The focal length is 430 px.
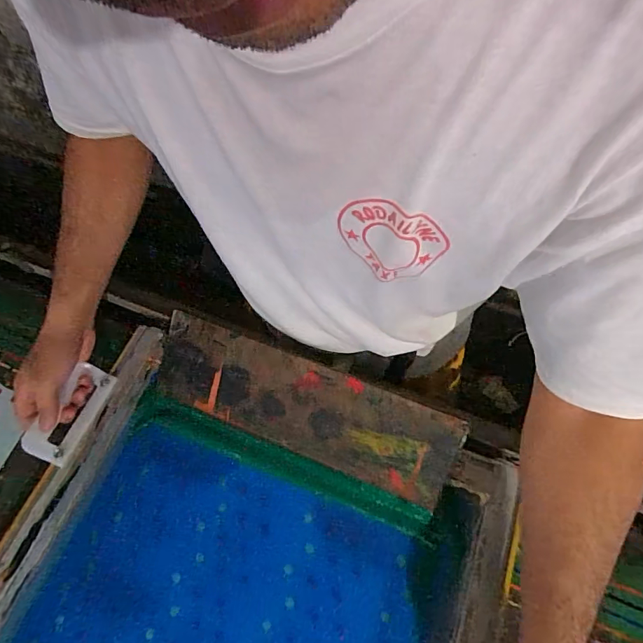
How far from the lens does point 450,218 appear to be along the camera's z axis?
25.6 centimetres

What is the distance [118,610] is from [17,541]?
0.137 meters

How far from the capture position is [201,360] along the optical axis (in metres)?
0.549

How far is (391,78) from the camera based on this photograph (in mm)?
198

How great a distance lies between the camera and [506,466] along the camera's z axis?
509 millimetres

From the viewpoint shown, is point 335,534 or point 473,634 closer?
point 473,634

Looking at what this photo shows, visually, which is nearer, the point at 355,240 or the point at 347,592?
the point at 355,240

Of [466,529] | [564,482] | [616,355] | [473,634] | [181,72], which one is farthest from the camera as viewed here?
[466,529]

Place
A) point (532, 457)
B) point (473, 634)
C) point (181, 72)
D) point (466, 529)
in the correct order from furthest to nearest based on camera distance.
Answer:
point (466, 529)
point (473, 634)
point (532, 457)
point (181, 72)

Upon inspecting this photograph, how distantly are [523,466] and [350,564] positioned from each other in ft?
0.751

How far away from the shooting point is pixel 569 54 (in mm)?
174

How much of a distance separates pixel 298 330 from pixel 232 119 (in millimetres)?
292

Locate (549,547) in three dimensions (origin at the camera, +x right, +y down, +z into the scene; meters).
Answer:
(0.180, 0.179, 0.349)

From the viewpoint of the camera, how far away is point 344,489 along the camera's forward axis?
525 millimetres

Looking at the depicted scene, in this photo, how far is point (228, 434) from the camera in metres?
0.548

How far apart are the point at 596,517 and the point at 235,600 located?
0.372 meters

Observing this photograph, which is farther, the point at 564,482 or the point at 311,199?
the point at 564,482

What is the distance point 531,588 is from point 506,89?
37.8cm

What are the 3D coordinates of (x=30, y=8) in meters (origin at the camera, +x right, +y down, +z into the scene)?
(-0.191, -0.205, 0.277)

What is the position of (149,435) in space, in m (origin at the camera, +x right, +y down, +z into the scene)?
(-0.223, 0.147, 0.552)

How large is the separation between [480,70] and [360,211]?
0.109 metres

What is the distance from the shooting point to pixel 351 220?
291 millimetres

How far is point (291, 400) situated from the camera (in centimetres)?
52.7
